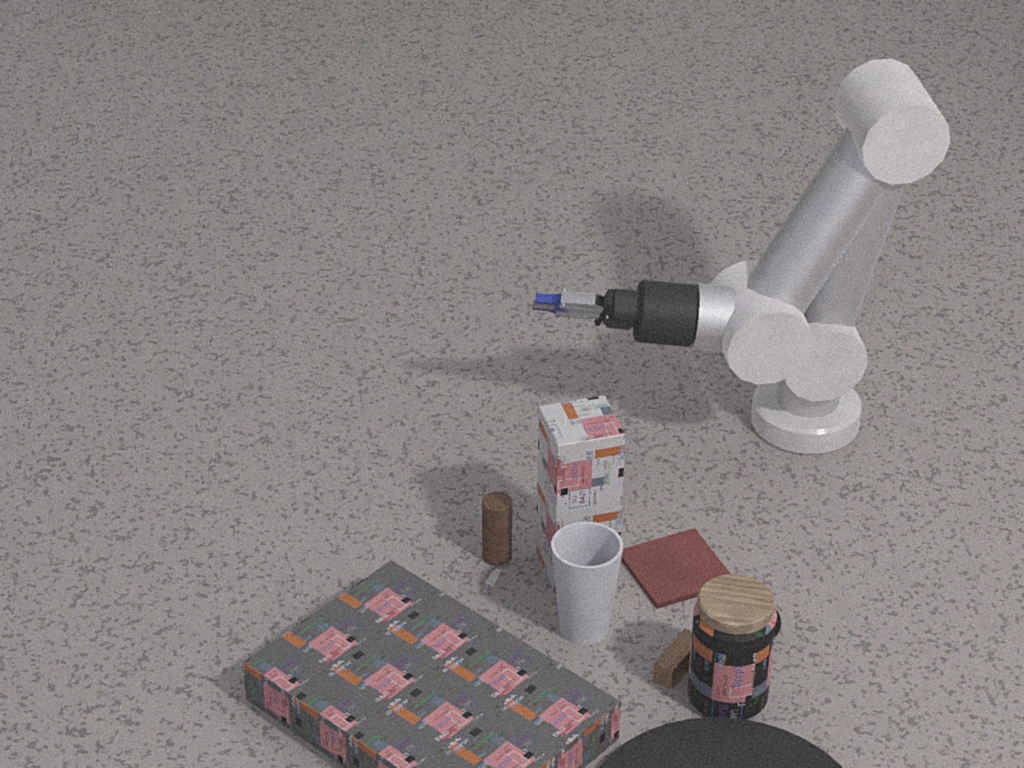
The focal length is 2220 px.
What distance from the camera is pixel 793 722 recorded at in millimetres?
2155

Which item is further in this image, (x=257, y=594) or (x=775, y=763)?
(x=257, y=594)

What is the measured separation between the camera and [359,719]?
2082mm

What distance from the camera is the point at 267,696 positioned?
2142 millimetres

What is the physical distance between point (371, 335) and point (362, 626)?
1.892ft

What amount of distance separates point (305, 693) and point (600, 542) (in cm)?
33.8

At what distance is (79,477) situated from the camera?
2.454 metres

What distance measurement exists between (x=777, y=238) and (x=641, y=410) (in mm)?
306

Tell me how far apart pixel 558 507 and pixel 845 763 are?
0.381 metres

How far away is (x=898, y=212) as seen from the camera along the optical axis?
2916 mm

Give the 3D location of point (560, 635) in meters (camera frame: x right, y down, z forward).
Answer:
(0.049, 0.256, 2.253)

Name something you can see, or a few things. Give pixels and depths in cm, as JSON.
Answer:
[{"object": "tile", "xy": [673, 566], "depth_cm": 232.9}, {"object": "block", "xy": [673, 661], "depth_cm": 218.5}]

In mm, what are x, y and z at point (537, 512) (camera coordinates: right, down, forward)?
(27, 135, 2321)

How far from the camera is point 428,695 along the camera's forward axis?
210.9 centimetres

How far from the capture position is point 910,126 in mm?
2269

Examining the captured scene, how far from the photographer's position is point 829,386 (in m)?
2.452

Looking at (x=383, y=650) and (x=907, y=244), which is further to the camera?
(x=907, y=244)

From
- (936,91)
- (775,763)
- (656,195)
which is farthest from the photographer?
(936,91)
